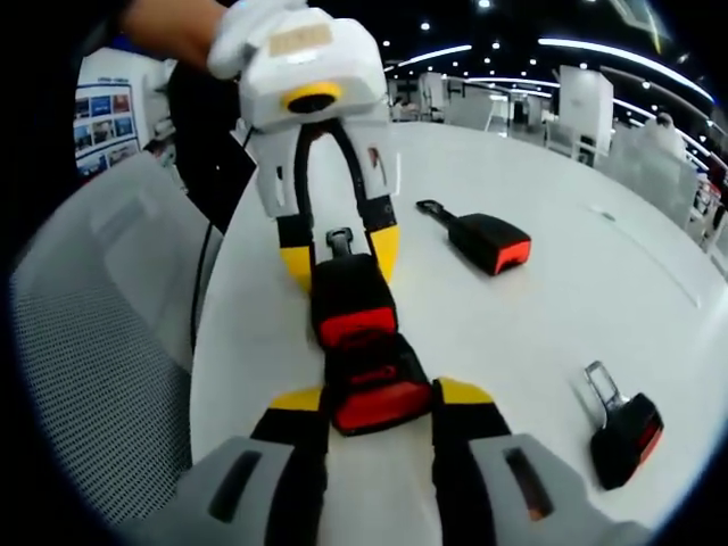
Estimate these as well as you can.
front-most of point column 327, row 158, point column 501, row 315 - point column 501, row 315
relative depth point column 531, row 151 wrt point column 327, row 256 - 42 centimeters
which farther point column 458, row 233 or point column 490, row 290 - point column 458, row 233
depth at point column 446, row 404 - 8 centimeters
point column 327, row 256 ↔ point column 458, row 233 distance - 13 centimeters
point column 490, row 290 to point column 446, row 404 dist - 12 centimeters
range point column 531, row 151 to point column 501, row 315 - 86 centimeters
